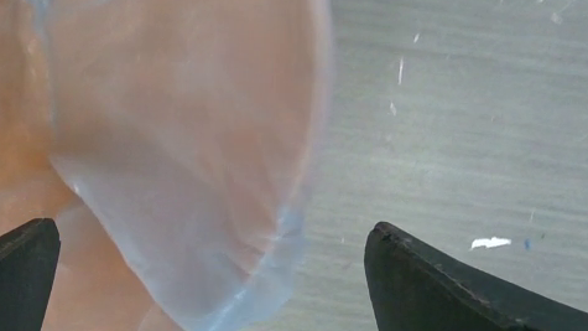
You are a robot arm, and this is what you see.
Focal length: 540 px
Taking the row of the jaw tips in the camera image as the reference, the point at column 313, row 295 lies below it.
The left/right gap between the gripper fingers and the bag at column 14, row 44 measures 5.2 in left.
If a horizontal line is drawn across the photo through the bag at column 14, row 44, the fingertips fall below it.
